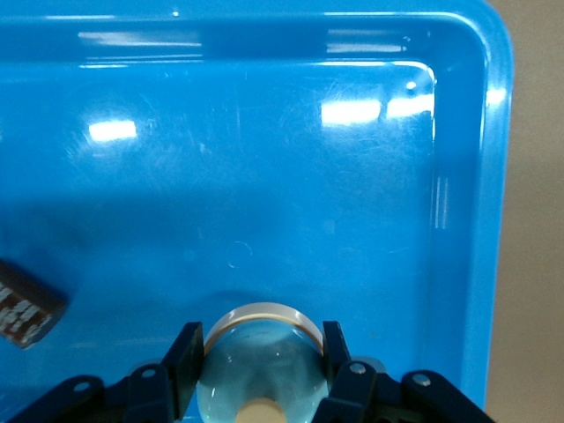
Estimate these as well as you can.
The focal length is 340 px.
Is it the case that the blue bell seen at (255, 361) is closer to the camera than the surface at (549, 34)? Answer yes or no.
Yes
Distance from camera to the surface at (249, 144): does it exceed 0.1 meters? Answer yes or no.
Yes
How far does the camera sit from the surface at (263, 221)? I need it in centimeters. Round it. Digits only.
20
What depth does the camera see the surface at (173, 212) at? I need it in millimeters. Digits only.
197
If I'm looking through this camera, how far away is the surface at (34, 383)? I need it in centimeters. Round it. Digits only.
21
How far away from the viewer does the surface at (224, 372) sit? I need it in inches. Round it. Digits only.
5
